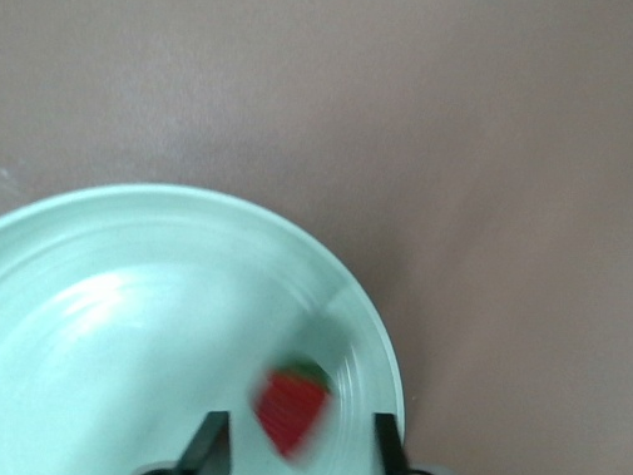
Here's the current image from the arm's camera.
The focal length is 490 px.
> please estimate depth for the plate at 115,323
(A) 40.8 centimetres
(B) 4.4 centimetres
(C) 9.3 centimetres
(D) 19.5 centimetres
(D)
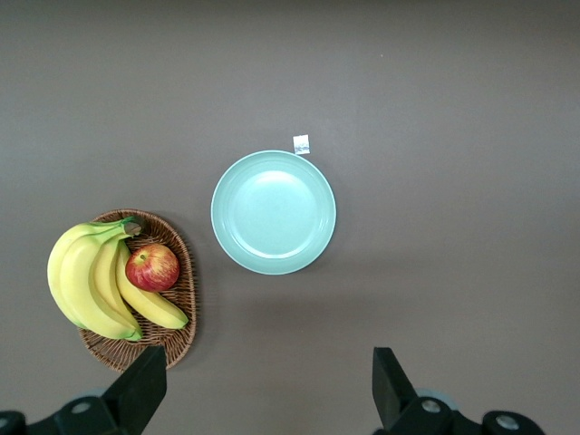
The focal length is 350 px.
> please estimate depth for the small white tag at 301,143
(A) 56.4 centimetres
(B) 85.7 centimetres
(A)
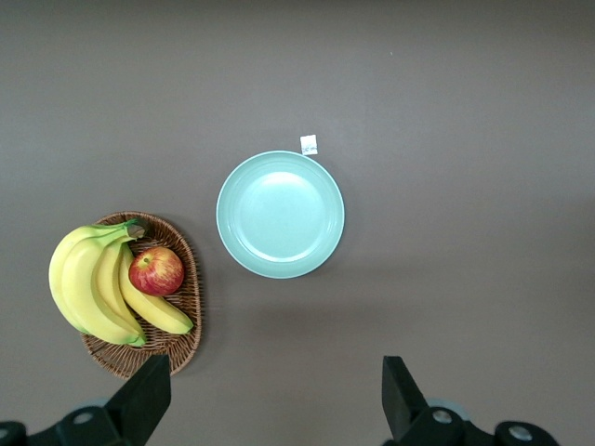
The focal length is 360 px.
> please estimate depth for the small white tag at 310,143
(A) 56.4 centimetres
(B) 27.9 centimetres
(A)
